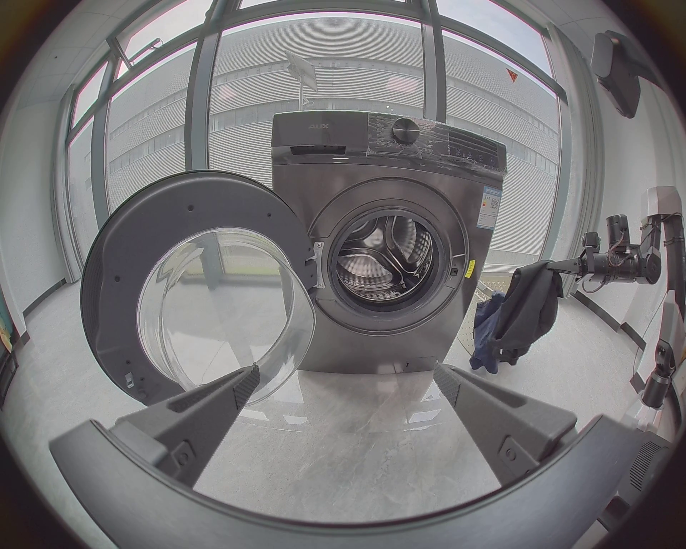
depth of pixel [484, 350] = 587mm.
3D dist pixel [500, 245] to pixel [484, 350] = 1157mm.
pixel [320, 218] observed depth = 430mm.
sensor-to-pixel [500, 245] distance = 1263mm.
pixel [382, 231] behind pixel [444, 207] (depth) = 314mm.
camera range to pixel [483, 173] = 350mm.
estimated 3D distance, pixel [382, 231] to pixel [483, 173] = 422mm.
